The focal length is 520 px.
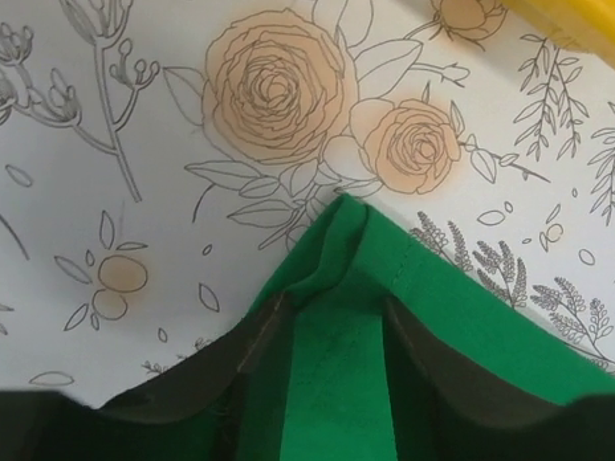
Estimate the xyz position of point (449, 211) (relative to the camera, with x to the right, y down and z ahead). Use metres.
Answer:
(0.043, -0.006, 0.154)

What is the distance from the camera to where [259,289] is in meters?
0.153

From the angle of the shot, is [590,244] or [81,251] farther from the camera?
[590,244]

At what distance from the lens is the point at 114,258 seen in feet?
0.473

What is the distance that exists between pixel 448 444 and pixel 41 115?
120mm

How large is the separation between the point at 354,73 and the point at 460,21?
3.2 cm

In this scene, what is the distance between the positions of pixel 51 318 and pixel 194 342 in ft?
0.129

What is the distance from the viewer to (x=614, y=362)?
0.182 metres

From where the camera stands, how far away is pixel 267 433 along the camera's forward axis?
0.114m

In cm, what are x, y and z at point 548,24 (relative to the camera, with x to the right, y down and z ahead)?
(6.4, -5.5, 13.6)

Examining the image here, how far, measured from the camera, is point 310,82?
13.7 cm

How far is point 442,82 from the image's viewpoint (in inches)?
5.58

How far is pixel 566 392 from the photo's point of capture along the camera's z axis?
0.181m

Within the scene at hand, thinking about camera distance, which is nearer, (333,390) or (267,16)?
(267,16)

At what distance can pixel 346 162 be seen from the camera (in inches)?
5.70

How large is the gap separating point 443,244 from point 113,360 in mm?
104

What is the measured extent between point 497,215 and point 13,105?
13.4 centimetres

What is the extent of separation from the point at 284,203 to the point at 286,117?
23 millimetres

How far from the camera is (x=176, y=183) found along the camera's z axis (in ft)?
0.460

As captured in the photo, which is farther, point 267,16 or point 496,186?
point 496,186

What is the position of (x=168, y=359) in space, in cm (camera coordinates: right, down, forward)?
(-4.1, 3.8, 15.6)
